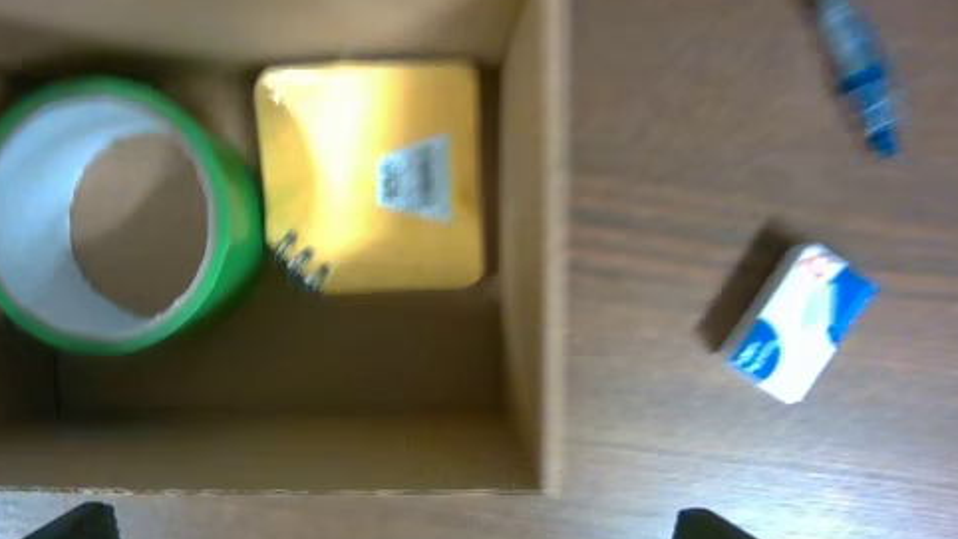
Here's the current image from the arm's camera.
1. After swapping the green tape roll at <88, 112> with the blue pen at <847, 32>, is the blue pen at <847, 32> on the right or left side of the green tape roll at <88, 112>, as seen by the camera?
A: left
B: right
A
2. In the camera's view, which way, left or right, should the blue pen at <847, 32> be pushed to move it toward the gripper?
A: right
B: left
B
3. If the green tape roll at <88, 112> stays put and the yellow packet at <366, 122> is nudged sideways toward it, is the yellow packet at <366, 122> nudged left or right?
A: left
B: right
A
